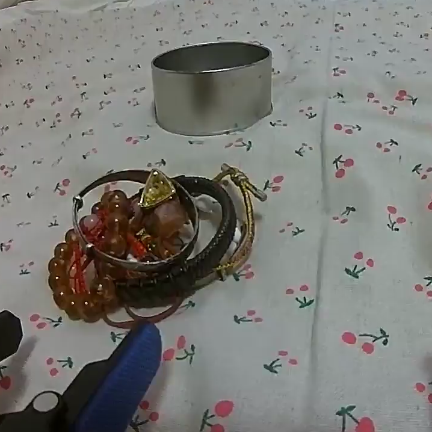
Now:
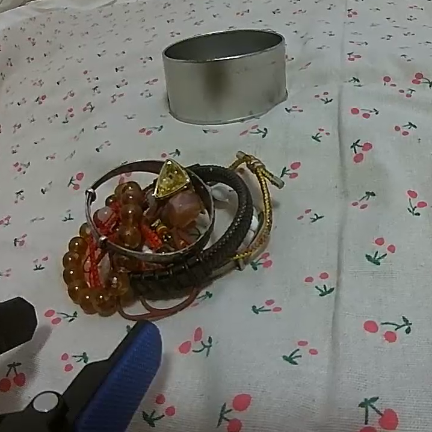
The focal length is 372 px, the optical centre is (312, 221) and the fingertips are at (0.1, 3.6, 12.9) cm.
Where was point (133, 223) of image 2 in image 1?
[119, 232]
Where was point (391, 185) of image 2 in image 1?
[372, 201]
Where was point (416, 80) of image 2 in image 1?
[399, 98]
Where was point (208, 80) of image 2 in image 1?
[195, 91]
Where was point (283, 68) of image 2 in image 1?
[269, 82]
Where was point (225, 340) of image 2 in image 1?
[208, 348]
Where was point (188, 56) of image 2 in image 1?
[176, 67]
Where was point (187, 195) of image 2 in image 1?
[172, 205]
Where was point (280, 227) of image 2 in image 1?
[262, 240]
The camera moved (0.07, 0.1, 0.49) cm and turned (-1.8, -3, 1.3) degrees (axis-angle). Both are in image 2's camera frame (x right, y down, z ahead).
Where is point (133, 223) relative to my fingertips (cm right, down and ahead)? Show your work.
In image 1: (119, 232)
Lens distortion: too large to triangulate
Estimated depth ≈ 16.3 cm
Right of the camera ≈ -8.5 cm
Down from the camera ≈ 0.1 cm
From the fingertips = (right, down, depth) - fingertips = (-8.5, 0.1, 16.3) - (0.1, 3.6, 12.9) = (-8.6, -3.5, 3.4) cm
Between the fingers? no
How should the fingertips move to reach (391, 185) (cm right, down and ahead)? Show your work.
In image 1: (372, 201)
Lens distortion: small
Corrected for the turn = (372, 201) rotated by (1.8, 3, -1.3) degrees = (392, 187)
Parallax in y = 187 - 185 = 2 px, too small to triangulate
Estimated depth ≈ 19.1 cm
Right of the camera ≈ 4.2 cm
Down from the camera ≈ -1.9 cm
From the fingertips = (right, down, depth) - fingertips = (4.2, -1.9, 19.1) - (0.1, 3.6, 12.9) = (4.1, -5.5, 6.2) cm
Between the fingers? no
